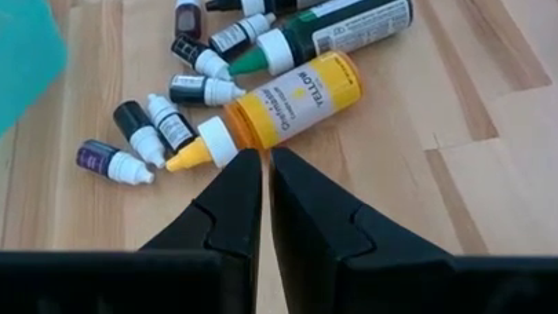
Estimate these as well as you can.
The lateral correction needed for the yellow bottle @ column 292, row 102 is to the right.
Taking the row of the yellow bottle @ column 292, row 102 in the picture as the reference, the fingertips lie below it.
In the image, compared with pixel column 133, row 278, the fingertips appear higher.
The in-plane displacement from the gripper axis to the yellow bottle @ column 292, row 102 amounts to 2.6 cm right and 3.5 cm down.
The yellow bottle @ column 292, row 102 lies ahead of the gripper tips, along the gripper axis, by 13.5 cm.
